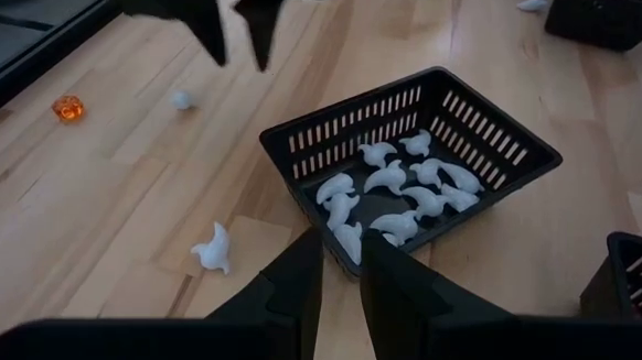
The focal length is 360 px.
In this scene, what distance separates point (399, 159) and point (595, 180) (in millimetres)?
152

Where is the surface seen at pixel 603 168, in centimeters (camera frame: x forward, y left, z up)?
(28.8, -22.6, 0.9)

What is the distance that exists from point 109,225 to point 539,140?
0.953ft

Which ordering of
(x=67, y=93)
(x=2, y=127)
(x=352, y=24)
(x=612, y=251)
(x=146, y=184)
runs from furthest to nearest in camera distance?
(x=352, y=24)
(x=67, y=93)
(x=2, y=127)
(x=146, y=184)
(x=612, y=251)

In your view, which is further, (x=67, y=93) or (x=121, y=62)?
(x=121, y=62)

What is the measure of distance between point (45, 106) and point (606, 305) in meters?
0.440

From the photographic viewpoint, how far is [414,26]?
0.419 m

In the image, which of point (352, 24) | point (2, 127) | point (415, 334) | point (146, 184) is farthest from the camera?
point (352, 24)

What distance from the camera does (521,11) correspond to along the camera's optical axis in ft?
1.472

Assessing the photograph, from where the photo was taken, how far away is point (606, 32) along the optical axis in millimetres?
385

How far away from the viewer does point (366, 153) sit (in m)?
0.278

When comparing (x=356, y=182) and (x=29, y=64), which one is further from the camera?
(x=29, y=64)

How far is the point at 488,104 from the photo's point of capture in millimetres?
249

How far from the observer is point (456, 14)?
440 millimetres

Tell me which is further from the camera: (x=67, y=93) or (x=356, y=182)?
(x=67, y=93)

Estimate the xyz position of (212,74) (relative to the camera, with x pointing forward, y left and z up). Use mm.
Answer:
(355, 109, 106)

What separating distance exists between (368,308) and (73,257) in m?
0.220

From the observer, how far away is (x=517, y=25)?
0.427 m

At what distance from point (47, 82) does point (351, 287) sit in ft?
1.158

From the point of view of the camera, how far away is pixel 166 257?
0.229m

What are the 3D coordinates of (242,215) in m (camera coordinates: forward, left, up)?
(0.252, 0.056, -0.025)

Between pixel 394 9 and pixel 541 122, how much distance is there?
0.749 feet

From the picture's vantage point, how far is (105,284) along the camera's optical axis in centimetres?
21.6
